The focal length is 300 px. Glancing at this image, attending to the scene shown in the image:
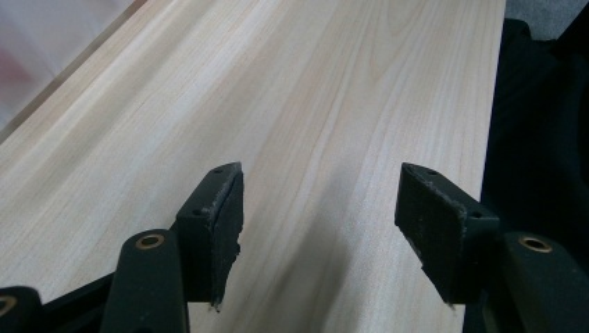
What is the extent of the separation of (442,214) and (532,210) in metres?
0.19

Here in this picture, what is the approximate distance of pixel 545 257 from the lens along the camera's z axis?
0.06m

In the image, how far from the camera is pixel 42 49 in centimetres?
11.6

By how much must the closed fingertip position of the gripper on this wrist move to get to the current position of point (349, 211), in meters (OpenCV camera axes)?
(0.015, 0.013, 0.022)

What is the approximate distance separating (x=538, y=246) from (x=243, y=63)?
141mm

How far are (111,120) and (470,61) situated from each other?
20.2cm

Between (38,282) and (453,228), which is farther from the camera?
(38,282)

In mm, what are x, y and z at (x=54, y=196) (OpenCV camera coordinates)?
(-94, 12, 117)

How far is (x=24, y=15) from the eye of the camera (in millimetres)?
102

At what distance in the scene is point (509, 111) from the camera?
0.881 feet

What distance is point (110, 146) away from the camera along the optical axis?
0.421 ft

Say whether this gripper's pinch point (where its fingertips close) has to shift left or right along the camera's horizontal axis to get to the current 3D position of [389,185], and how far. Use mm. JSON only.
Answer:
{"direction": "right", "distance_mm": 36}

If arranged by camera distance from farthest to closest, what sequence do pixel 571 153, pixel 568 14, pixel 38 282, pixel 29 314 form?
1. pixel 568 14
2. pixel 571 153
3. pixel 38 282
4. pixel 29 314

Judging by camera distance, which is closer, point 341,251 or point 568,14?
point 341,251

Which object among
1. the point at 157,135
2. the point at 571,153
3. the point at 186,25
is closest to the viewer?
the point at 157,135

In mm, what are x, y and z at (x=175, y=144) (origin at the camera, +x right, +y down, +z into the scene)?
(-53, -10, 134)

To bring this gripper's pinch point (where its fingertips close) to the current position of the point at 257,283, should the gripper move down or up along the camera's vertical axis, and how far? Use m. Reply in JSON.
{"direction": "down", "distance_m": 0.038}

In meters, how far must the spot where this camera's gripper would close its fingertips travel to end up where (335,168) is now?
0.03

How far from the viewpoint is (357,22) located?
18.1cm

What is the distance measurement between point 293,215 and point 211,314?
1.94 inches

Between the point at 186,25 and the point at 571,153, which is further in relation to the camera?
the point at 571,153

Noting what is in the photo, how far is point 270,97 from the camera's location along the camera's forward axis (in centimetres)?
15.1

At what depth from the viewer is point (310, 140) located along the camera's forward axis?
0.478 ft

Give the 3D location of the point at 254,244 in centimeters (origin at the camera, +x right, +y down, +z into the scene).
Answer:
(-1.6, 3.2, 12.3)

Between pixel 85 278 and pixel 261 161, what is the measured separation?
0.08m

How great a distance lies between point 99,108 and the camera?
0.439 ft
